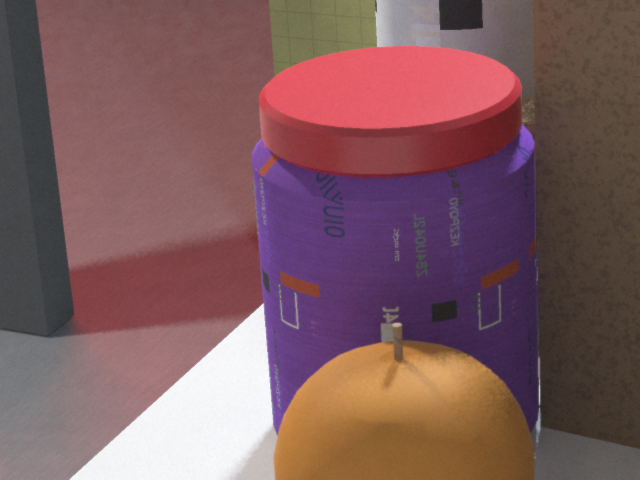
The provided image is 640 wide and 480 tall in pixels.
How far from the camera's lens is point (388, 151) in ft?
1.780

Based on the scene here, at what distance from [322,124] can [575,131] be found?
3.06 inches

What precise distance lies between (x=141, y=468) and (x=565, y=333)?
0.456ft

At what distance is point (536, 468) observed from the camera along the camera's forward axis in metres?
0.593

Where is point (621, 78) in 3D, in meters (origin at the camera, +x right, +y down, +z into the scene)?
(0.087, -0.046, 0.556)

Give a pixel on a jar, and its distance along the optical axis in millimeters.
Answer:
(397, 213), 546 millimeters

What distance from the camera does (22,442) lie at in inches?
88.22

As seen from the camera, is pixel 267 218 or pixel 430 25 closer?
pixel 267 218

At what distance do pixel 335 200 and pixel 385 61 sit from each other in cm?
6.7

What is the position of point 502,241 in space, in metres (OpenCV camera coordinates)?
(0.053, 0.000, 0.563)

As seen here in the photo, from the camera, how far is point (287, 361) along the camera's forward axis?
23.07 inches

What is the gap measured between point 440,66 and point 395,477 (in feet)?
0.480

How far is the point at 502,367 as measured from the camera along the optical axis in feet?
1.898

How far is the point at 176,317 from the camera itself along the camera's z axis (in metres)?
2.524

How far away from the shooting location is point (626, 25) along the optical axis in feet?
1.800

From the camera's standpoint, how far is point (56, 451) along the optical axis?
7.271 feet

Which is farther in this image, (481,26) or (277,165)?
(481,26)

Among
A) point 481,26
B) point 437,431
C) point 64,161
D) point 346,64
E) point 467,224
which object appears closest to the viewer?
point 437,431
